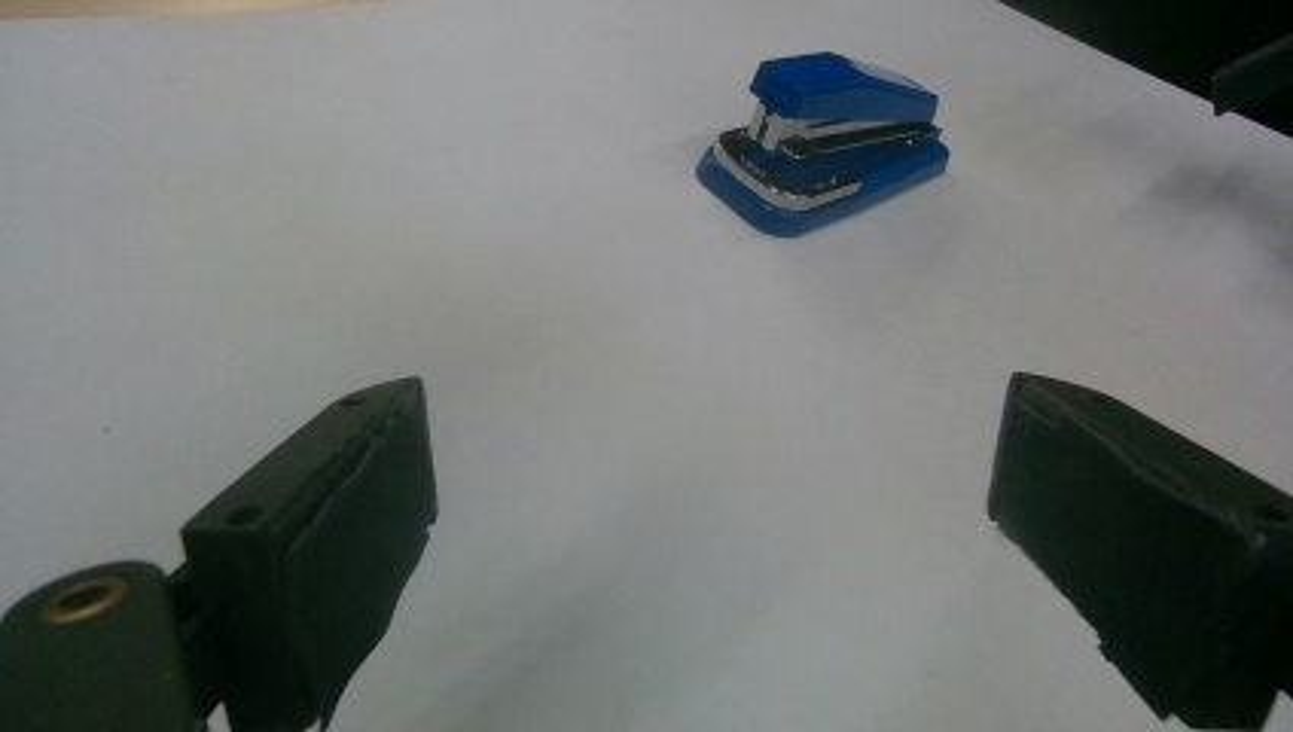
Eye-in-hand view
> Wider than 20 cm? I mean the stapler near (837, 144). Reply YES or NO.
NO.
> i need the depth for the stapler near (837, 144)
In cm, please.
27.8
